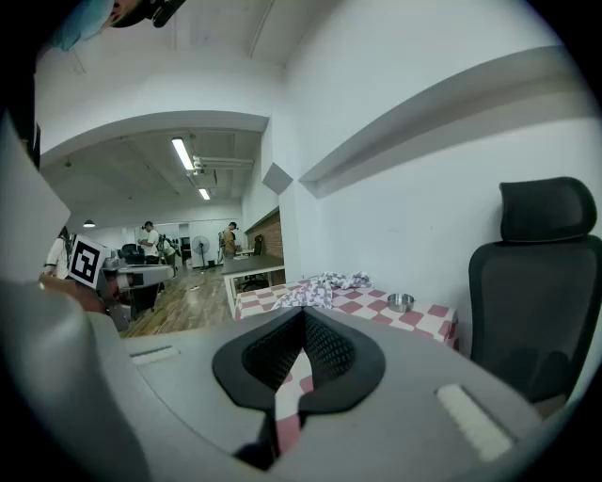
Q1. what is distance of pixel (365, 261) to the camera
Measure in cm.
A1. Roughly 72.8 centimetres.

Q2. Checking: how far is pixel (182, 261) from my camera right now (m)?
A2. Roughly 4.740 metres.

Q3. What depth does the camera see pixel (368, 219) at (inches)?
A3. Roughly 27.4 inches.

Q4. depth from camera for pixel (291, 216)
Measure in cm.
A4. Roughly 113.0 centimetres.

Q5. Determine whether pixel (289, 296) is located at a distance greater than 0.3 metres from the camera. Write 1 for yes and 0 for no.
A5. 1

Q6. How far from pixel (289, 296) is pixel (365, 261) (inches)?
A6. Roughly 17.3 inches.

